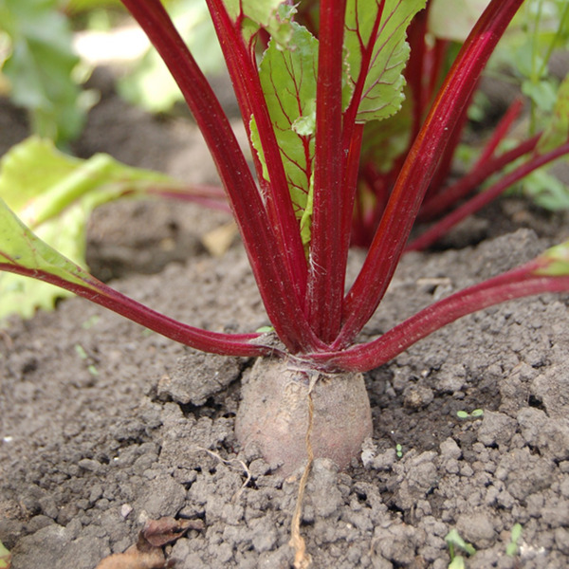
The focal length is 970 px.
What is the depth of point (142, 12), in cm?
39.6
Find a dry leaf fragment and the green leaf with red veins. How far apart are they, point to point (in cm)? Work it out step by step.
Dry leaf fragment: pixel (168, 530), depth ≈ 45.1 cm
Green leaf with red veins: pixel (293, 112), depth ≈ 46.5 cm
Offset across the image ≈ 20.6 cm
Depth offset = 46.5 − 45.1 = 1.4 cm
Distance = √(offset across the image² + depth offset²) = √(20.6² + 1.4²) = 20.6 cm
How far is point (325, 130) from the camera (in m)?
0.42
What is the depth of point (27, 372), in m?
0.60
